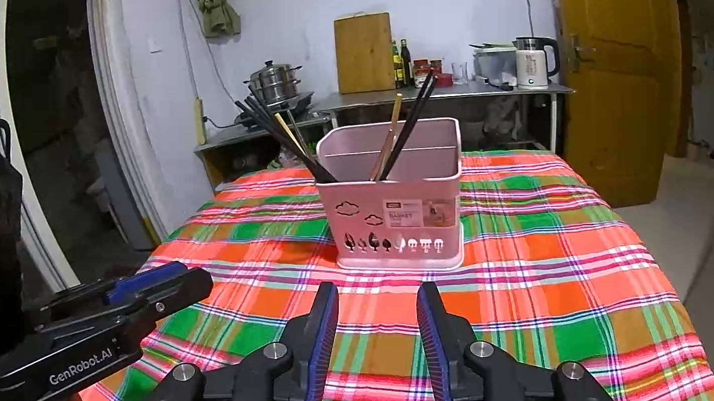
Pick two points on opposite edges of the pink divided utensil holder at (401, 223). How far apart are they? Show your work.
Physical span ≈ 13.7 cm
Opposite edges: (320, 197), (459, 193)
Span in the image = √((459 − 320)² + (197 − 193)²) = 139 px
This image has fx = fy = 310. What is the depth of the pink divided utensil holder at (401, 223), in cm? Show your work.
Distance = focal length × physical span ÷ span in the image = 310 × 13.7 ÷ 139 = 30.6 cm
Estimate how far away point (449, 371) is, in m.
0.072
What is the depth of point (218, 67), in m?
1.514
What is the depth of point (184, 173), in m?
1.300
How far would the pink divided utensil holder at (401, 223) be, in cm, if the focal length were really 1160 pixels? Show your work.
Distance = focal length × physical span ÷ span in the image = 1160 × 13.7 ÷ 139 = 114.3 cm
